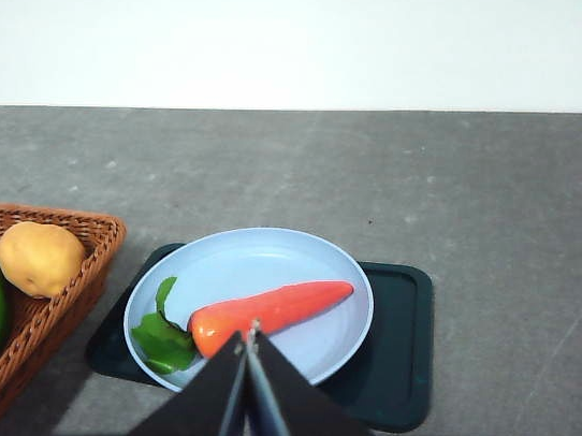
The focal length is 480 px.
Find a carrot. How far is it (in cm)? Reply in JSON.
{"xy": [279, 307], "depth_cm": 37.0}
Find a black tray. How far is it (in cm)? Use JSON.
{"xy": [382, 386], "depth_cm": 33.8}
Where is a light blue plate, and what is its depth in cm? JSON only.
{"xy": [249, 261], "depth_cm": 45.3}
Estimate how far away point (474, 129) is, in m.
0.629
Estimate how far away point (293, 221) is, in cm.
51.6
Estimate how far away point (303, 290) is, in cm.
38.3
